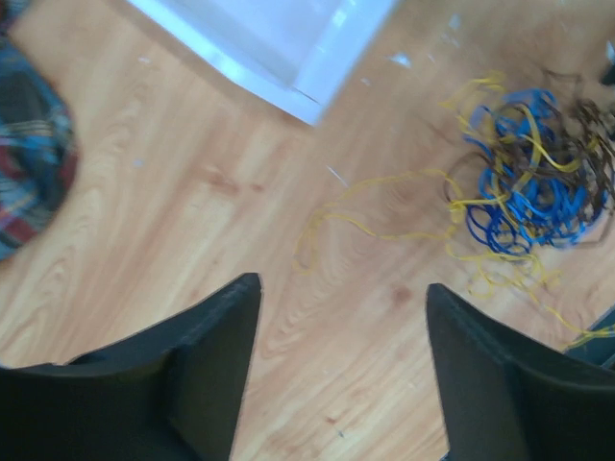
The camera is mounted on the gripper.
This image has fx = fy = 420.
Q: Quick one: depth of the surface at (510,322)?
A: ~29.4 centimeters
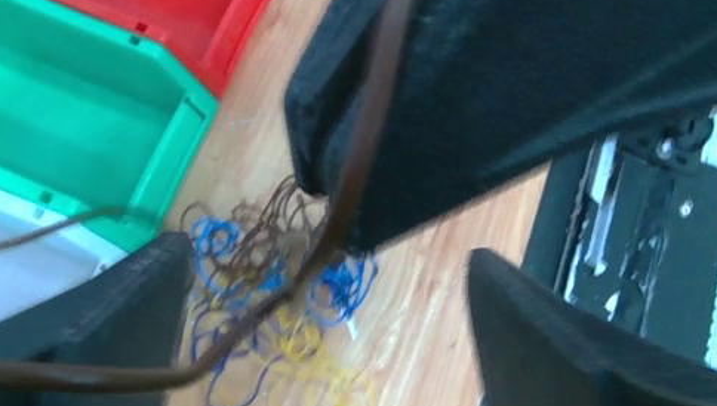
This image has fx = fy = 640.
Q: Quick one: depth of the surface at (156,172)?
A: ~40.4 centimeters
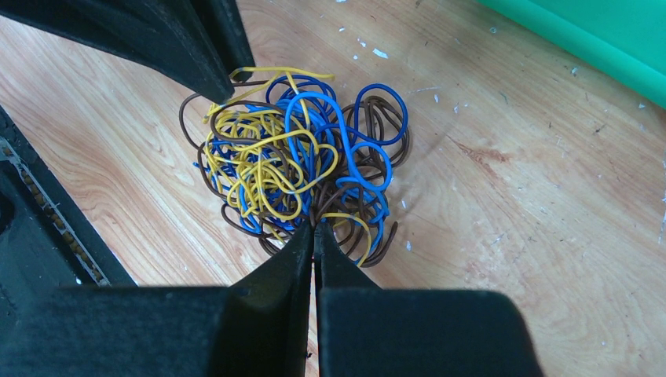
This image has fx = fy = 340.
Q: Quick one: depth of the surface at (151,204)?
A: ~22.4 centimeters
